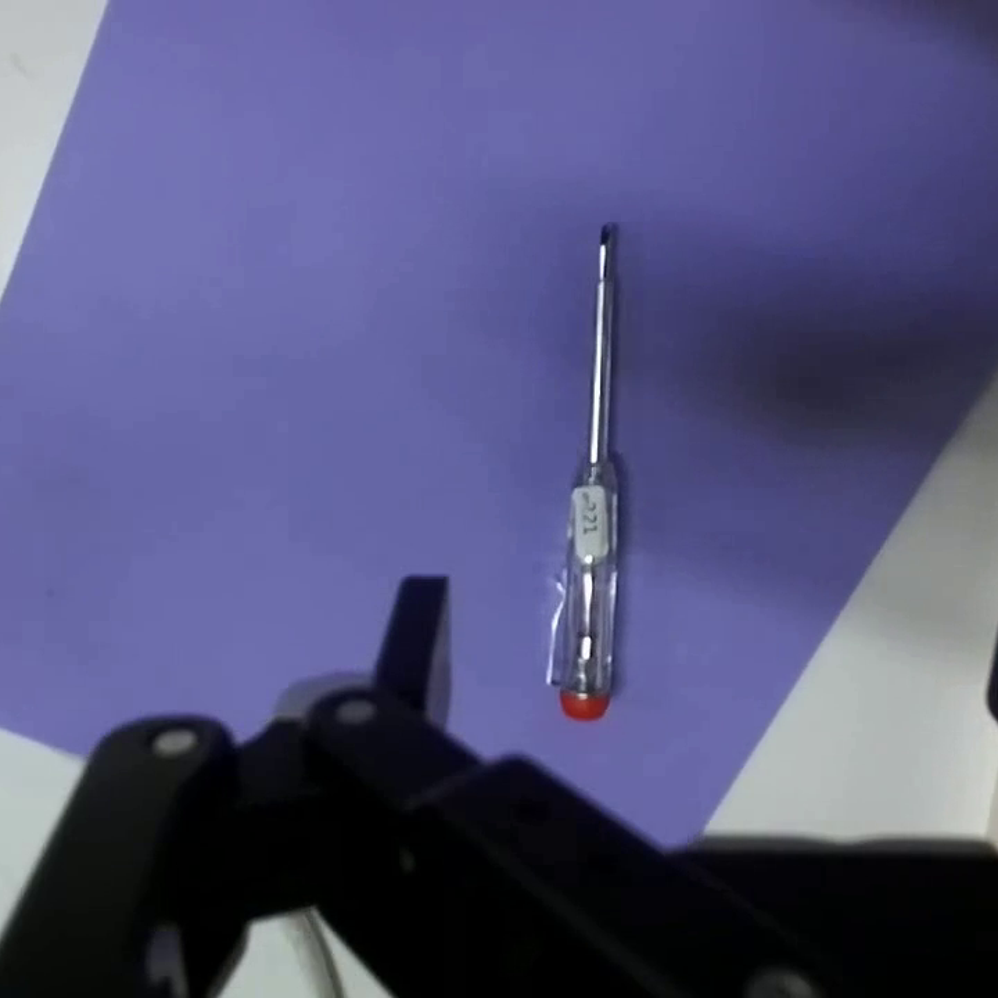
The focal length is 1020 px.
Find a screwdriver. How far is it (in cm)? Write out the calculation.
Pixel: (578, 674)
Opposite edges: (578, 720), (600, 234)
Apparent size = sqrt((600 - 578)^2 + (720 - 234)^2) = 486 px
Physical size: about 14.1 cm
Distance = focal length * physical size / apparent size = 1020 * 14.1 / 486 = 29.6 cm
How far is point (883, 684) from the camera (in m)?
0.31
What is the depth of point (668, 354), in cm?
28.7
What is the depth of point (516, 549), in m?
0.30
